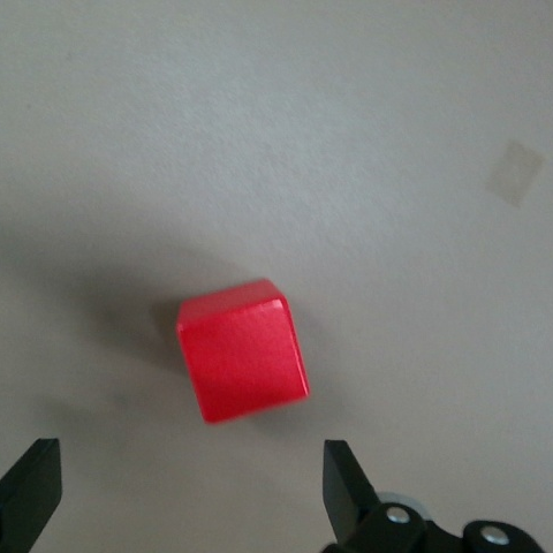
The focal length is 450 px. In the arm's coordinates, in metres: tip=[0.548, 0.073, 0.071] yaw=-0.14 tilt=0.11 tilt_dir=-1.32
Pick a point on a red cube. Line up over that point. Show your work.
Red cube: at (242, 353)
Where the gripper would land: (194, 408)
Error right in the image ≈ 0.021 m
Error up in the image ≈ 0.025 m
Image right, in the arm's axes = (cos(yaw), sin(yaw)) = (cos(-0.14), sin(-0.14)) = (0.990, -0.140)
Image up, in the arm's axes = (-sin(yaw), cos(yaw)) = (0.140, 0.990)
Move = error right · image right + error up · image up = 0.021 · (0.990, -0.140) + 0.025 · (0.140, 0.990) = (0.024, 0.022) m
Goal = tip + move = (0.548, 0.073) + (0.024, 0.022) = (0.572, 0.095) m
Distance to move = √(0.024² + 0.022²) = 0.033 m
Lined up before the move (within 0.02 m)? 0.033 ≥ 0.02, so no
